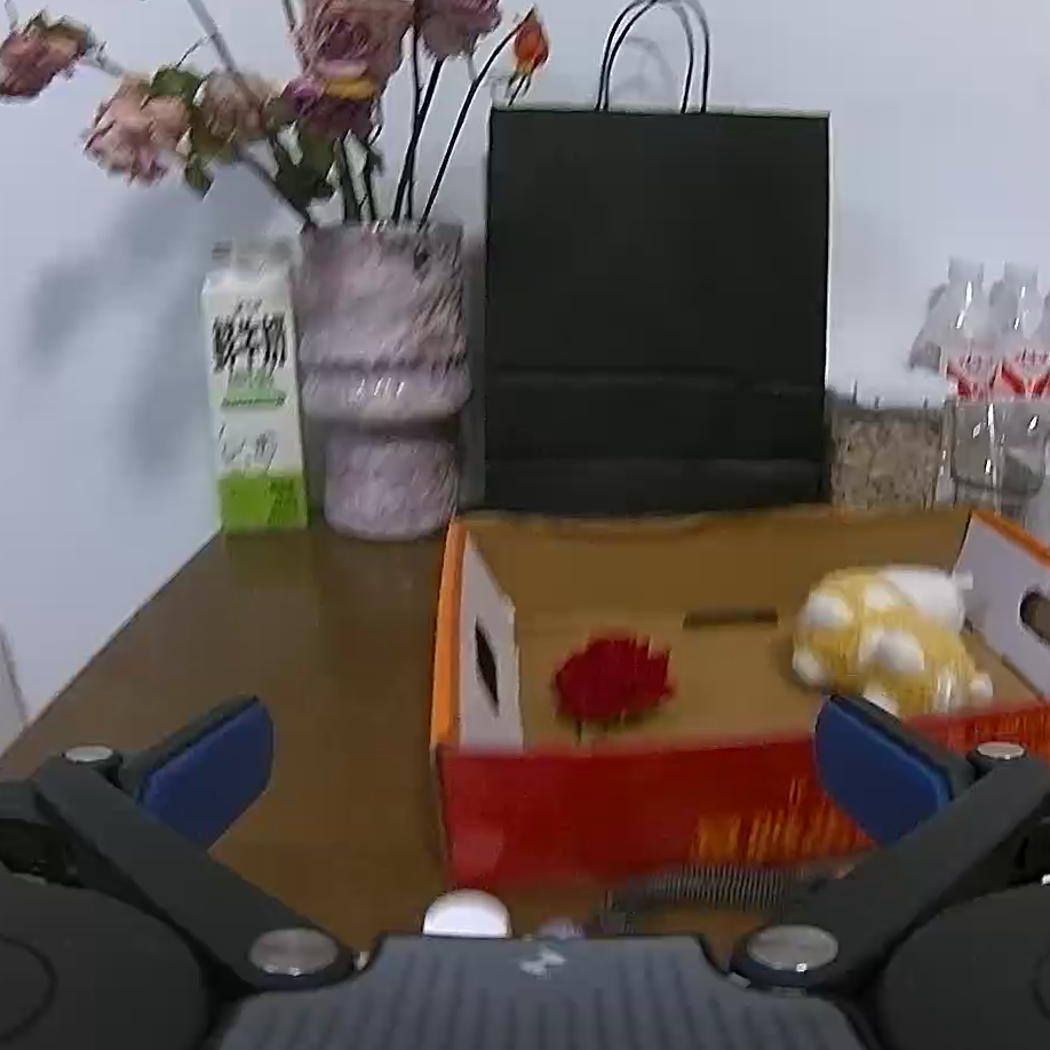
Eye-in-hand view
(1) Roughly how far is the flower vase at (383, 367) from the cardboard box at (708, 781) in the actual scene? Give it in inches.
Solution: ~16.8 in.
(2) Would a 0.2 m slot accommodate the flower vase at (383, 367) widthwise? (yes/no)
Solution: Yes.
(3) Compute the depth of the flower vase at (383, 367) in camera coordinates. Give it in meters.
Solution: ~0.618 m.
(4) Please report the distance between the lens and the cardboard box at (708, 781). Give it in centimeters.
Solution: ~27.7 cm.
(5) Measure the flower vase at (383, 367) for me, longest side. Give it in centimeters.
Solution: ~24.1 cm.
